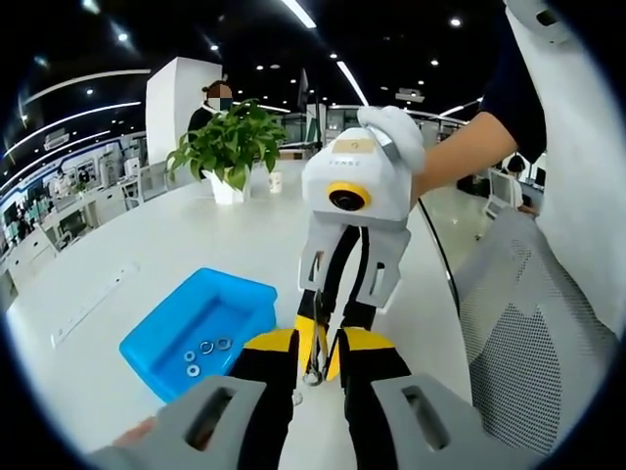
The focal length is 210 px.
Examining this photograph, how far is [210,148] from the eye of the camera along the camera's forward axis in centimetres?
51.3

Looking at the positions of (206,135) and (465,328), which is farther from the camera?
(206,135)

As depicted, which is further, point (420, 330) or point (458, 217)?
point (458, 217)

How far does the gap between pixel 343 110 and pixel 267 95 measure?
2.080m

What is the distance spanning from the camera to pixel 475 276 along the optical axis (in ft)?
0.836

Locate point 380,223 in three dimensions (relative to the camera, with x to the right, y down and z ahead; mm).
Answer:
(47, -9, 147)

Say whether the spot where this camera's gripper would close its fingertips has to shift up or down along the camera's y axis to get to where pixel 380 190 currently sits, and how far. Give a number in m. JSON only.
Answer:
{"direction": "up", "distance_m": 0.085}

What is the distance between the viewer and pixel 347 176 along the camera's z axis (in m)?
0.112

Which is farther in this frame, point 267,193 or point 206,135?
point 267,193

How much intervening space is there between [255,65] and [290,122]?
200.7 centimetres

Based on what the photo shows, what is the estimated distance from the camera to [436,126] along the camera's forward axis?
4528 millimetres

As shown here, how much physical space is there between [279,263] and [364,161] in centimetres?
28.0

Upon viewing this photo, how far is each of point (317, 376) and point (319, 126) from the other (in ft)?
6.708

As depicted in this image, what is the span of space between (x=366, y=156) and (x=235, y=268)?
304mm

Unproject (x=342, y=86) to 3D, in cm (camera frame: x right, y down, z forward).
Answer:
(64.9, -381.3, 425.9)

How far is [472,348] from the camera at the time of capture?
191mm

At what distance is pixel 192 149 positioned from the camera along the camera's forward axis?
514mm

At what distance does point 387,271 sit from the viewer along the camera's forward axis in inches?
5.77

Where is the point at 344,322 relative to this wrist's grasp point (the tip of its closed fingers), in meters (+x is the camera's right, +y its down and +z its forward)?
(0.017, 0.005, 0.027)

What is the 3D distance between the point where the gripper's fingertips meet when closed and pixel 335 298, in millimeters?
55

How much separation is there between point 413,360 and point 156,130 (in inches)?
151.41

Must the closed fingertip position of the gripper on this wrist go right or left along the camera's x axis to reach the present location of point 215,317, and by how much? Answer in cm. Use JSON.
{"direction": "left", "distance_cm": 13.8}

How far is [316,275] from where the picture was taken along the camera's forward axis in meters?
0.165

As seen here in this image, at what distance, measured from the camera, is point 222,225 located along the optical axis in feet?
1.637

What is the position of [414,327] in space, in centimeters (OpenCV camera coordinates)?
(12.3, 11.6, 22.4)

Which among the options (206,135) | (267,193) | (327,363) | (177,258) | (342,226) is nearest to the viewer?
(327,363)

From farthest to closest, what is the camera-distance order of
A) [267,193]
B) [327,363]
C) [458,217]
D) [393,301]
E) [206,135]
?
[458,217] > [267,193] > [206,135] > [393,301] > [327,363]
